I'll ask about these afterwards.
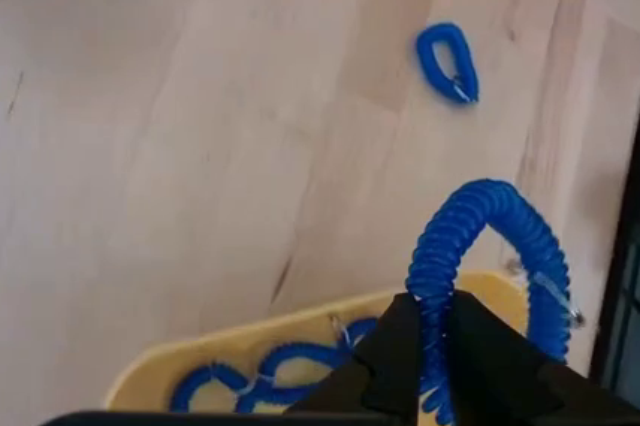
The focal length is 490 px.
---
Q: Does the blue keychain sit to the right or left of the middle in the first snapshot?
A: right
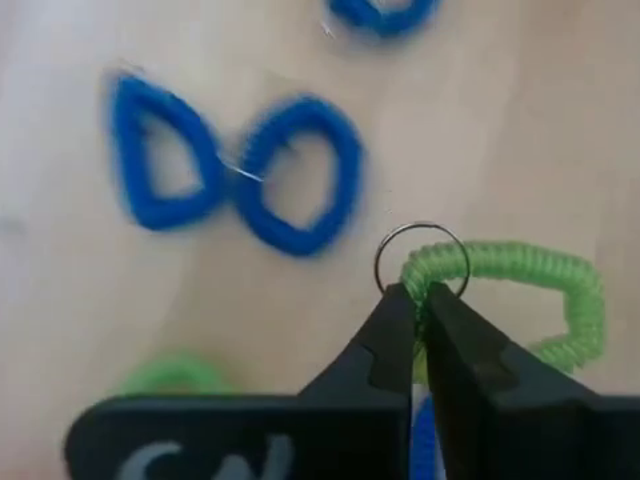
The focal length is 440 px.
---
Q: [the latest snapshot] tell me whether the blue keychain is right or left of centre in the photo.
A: left
